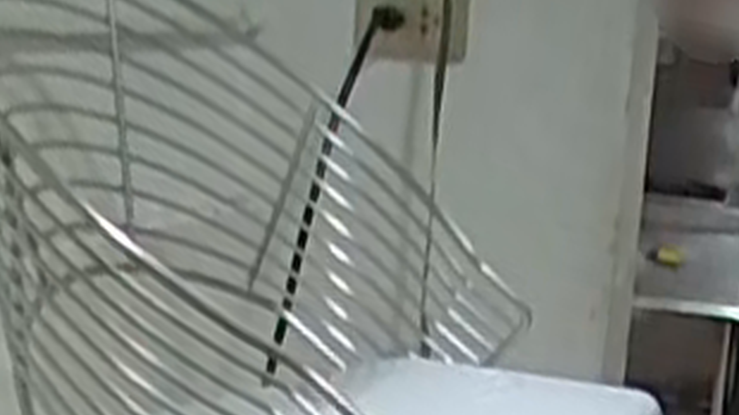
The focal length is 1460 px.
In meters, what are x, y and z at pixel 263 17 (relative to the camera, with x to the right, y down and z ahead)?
(-0.118, -0.212, 1.656)

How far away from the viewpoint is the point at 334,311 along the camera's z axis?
44.66 inches

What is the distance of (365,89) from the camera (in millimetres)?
1824

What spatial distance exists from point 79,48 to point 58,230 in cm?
21.8

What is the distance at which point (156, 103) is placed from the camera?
1.027 m

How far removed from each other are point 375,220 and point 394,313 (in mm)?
75

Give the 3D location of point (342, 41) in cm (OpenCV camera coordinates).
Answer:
(-3.1, -19.1, 169.9)

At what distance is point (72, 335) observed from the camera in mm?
771

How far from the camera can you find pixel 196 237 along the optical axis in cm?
107.3

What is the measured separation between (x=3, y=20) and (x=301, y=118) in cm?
25.1

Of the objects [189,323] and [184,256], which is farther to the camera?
[184,256]

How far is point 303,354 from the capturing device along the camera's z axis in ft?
3.677

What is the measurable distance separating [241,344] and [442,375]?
0.912 feet

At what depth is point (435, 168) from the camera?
6.404 feet

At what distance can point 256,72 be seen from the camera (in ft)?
3.456

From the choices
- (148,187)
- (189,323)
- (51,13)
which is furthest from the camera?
(148,187)

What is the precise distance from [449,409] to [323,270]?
0.626 ft

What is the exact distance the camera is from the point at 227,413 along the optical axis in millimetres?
763

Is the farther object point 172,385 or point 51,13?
point 51,13

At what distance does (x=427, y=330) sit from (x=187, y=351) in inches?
16.46

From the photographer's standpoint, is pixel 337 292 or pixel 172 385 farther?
pixel 337 292

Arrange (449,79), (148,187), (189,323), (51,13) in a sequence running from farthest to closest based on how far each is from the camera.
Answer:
(449,79)
(148,187)
(51,13)
(189,323)

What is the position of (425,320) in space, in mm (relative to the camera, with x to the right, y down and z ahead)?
(43, 88, 1131)
